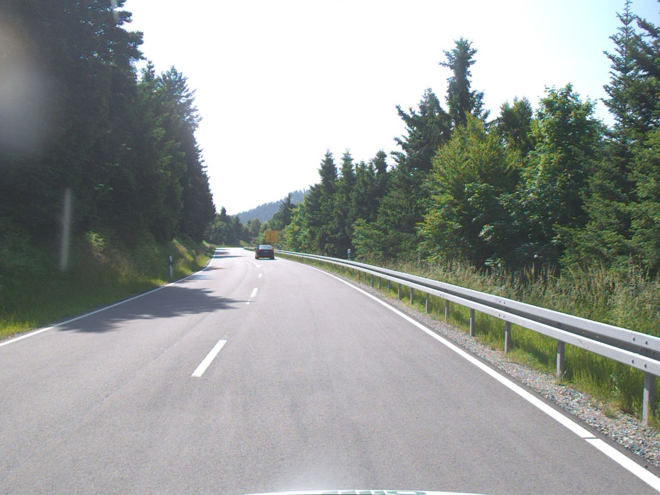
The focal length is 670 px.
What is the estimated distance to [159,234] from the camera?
168ft

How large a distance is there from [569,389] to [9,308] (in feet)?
46.0

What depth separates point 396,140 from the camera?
41.3 meters

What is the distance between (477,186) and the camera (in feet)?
96.1

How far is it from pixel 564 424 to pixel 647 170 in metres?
14.3

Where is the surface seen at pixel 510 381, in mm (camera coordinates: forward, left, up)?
(7524, -2046, -1445)

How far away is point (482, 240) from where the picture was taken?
112 ft

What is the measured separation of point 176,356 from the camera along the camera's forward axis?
9.13 m

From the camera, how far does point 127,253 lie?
113 ft

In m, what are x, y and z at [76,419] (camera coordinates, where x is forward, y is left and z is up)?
(5.88, 2.23, -1.44)

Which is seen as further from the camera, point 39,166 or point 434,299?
point 39,166

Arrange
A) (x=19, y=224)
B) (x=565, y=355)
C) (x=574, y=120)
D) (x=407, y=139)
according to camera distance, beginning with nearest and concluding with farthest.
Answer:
(x=565, y=355)
(x=19, y=224)
(x=574, y=120)
(x=407, y=139)

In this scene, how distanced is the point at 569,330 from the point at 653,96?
14.6 metres

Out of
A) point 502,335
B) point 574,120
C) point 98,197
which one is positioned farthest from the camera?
point 98,197

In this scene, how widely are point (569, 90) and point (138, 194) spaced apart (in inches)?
928

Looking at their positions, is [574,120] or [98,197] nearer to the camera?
[574,120]

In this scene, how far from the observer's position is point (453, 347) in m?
9.95

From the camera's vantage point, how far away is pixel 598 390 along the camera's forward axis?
6.94 m

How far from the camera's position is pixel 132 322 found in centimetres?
1368

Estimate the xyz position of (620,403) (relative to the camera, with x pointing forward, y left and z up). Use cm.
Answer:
(634, -277, -142)

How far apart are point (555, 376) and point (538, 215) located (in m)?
20.0

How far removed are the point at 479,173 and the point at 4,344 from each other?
2477 cm

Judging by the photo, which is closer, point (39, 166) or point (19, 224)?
point (39, 166)
